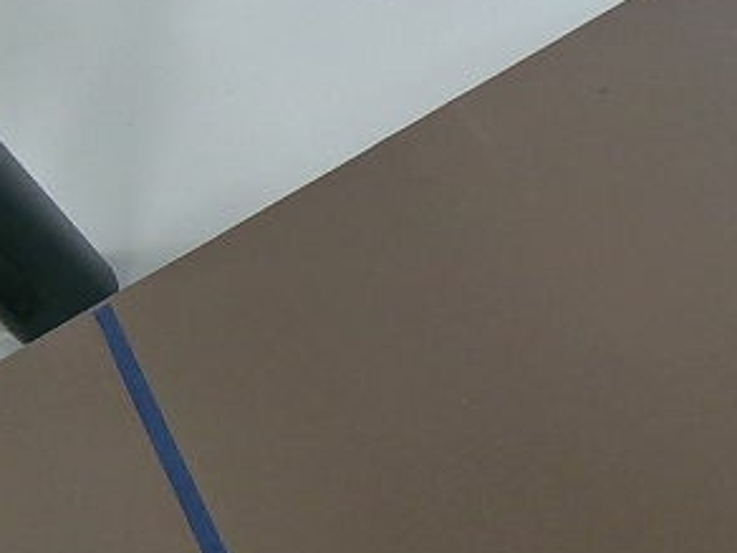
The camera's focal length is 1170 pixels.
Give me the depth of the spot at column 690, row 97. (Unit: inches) 23.0 inches
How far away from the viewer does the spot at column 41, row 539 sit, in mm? 552 millimetres
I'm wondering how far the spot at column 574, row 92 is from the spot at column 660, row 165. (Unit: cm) 6.4 centimetres
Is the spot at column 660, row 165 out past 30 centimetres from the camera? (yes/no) Yes
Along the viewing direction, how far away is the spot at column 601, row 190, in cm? 57.1 centimetres
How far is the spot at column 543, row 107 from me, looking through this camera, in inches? 23.8 inches
